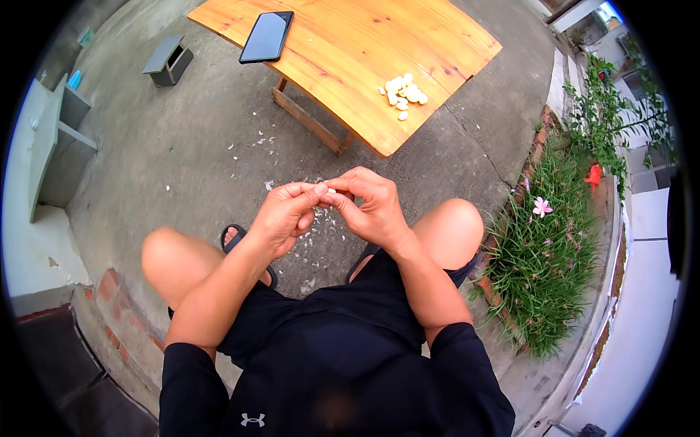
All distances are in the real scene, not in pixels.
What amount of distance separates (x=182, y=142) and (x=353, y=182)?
86.2 cm

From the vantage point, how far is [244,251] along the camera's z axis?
11.37 inches

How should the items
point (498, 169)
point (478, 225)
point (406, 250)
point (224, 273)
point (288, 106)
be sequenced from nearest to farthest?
point (224, 273), point (406, 250), point (478, 225), point (288, 106), point (498, 169)

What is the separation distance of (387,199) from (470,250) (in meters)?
0.241

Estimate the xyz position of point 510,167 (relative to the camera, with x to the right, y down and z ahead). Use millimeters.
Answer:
(921, -311, 958)

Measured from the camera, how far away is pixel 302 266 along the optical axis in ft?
2.594

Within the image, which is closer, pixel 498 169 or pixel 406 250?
pixel 406 250

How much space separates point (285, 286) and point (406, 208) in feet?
1.800

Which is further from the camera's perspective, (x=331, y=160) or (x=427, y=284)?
(x=331, y=160)

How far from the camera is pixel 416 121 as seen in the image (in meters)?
0.325

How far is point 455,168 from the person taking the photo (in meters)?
0.904

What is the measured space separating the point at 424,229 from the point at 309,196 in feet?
0.786

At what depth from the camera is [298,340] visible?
326 millimetres

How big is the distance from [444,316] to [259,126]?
87.2 cm

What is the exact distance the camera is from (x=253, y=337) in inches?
15.24

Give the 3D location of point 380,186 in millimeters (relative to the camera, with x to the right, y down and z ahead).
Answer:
(49, -51, 296)

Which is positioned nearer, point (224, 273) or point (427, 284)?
point (224, 273)

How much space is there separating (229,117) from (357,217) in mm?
798

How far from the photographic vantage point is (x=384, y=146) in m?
0.315

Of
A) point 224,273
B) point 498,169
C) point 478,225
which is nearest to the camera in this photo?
point 224,273

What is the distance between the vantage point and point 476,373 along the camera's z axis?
23.0cm

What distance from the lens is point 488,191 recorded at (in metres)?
0.928

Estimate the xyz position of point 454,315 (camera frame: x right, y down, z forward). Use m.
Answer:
(0.195, 0.162, 0.336)
